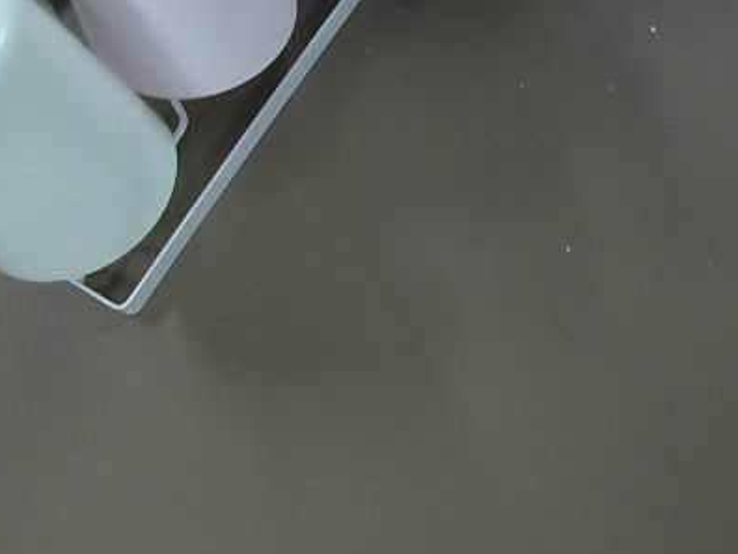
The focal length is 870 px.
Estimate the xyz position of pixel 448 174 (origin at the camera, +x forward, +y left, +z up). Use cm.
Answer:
(37.6, -3.5, 4.5)

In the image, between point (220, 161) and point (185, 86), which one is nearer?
point (185, 86)

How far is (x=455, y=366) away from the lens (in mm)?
358

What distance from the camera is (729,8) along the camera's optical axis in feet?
1.245

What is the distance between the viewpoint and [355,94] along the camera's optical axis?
1.275 ft

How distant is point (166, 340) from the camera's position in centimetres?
37.3

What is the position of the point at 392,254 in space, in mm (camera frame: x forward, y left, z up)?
(371, -10, 10)

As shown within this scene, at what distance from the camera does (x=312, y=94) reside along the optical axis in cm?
39.1

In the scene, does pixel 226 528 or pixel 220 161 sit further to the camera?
pixel 220 161

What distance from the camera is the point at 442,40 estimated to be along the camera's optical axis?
390mm

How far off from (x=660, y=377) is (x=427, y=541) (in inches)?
4.54

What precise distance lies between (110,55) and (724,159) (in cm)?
25.0

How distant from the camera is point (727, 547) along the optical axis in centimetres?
33.2

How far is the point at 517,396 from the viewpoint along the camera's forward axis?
13.89 inches

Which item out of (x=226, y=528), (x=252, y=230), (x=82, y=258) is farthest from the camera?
(x=252, y=230)

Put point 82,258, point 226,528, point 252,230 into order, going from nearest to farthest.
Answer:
1. point 82,258
2. point 226,528
3. point 252,230

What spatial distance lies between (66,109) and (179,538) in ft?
0.602

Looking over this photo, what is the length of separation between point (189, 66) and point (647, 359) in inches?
8.31

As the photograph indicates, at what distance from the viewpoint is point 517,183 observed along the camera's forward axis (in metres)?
0.372

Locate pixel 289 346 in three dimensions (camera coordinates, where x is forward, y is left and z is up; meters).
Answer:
(0.367, 0.033, -0.029)

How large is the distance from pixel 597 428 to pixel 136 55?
223 mm

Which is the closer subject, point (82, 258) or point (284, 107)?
point (82, 258)

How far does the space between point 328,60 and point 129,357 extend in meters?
0.157
